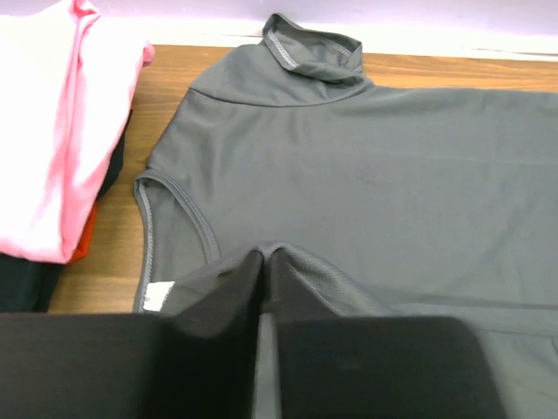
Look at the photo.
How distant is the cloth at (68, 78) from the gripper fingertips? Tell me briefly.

The gap between the jaw tips and the cloth at (68, 78) is about 20.9 cm.

